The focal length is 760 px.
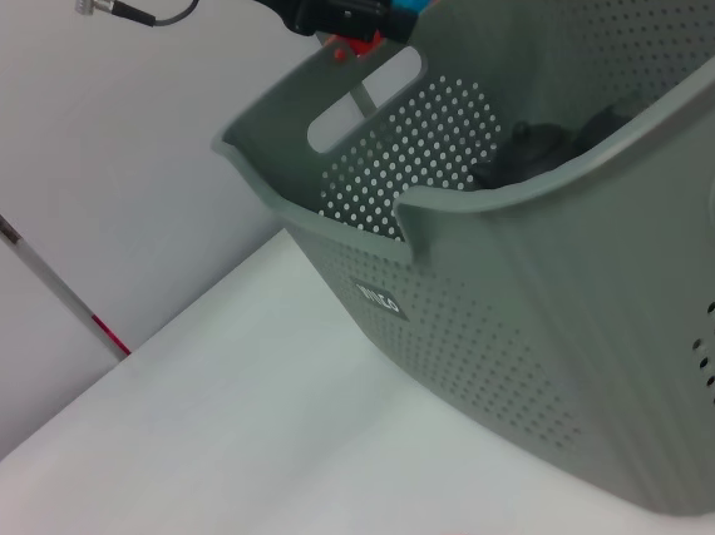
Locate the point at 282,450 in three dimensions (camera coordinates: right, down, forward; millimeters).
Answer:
(-53, 130, 537)

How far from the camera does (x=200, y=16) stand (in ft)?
2.569

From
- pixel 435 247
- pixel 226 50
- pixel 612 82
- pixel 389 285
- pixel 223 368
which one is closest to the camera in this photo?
pixel 435 247

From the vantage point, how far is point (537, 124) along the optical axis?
2.014 ft

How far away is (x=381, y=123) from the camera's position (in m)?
0.593

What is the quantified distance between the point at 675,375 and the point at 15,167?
66.2 centimetres

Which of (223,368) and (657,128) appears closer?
(657,128)

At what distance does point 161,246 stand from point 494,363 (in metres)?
0.565

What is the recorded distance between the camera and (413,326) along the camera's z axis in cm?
40.1

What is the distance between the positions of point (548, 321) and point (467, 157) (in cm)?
36.1

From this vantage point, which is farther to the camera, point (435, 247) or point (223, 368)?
point (223, 368)

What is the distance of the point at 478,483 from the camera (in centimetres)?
41.6

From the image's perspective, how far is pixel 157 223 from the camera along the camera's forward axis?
82.1cm

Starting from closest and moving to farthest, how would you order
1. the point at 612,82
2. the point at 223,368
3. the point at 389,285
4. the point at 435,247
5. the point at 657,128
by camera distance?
1. the point at 657,128
2. the point at 435,247
3. the point at 389,285
4. the point at 612,82
5. the point at 223,368

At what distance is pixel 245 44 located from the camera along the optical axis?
80.9cm

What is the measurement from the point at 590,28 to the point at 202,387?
428mm

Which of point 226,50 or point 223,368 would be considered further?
point 226,50

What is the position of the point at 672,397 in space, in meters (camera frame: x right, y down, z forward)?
(0.119, 0.049, 0.289)

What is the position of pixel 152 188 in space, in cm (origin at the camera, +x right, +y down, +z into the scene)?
(-21.8, -8.4, 80.8)

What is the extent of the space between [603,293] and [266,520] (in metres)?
0.311

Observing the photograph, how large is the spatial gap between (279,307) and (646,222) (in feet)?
1.638

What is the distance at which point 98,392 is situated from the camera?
79.5cm

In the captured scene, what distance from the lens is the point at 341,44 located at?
56.6 cm
